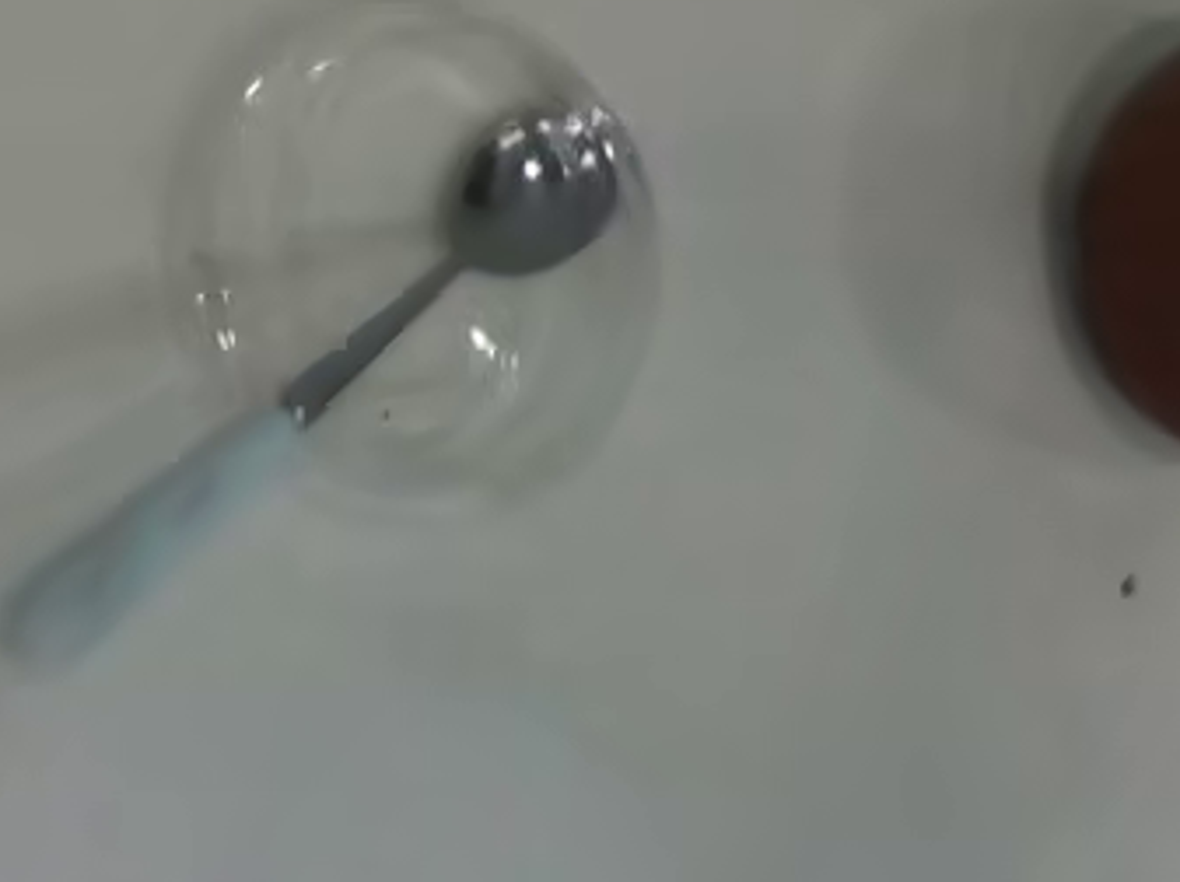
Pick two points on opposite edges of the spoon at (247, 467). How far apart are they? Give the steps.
Physical span ≈ 14.2 cm
Edges: (41, 666), (602, 128)
Span in the image = √((602 - 41)² + (666 - 128)²) = 777 px
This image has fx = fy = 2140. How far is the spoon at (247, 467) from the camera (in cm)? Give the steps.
Distance = focal length × physical span / span in the image = 2140 × 14.2 / 777 = 39.1 cm
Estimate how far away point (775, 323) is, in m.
0.420
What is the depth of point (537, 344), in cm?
39.5
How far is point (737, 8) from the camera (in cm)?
41.1
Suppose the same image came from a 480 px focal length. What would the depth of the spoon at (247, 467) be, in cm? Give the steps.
Distance = focal length × physical span / span in the image = 480 × 14.2 / 777 = 8.8 cm
